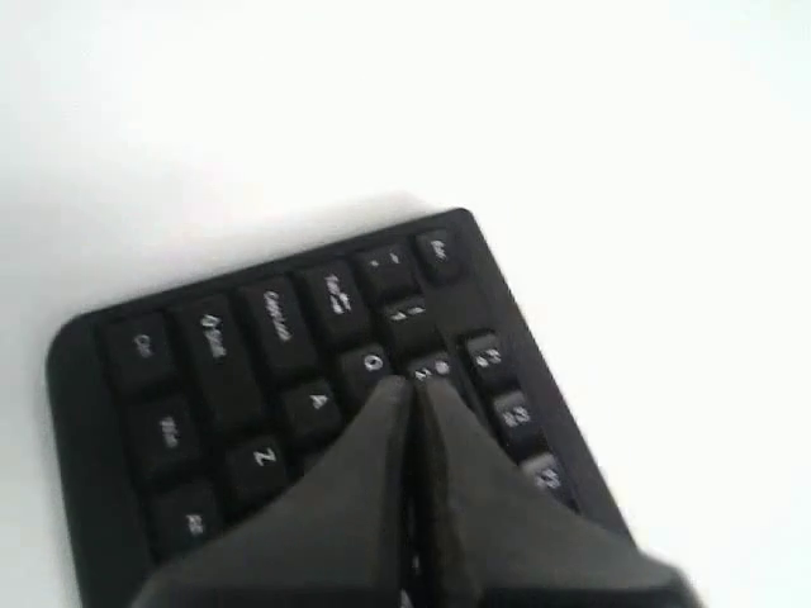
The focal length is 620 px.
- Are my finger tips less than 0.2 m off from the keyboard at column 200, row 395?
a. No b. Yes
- b.
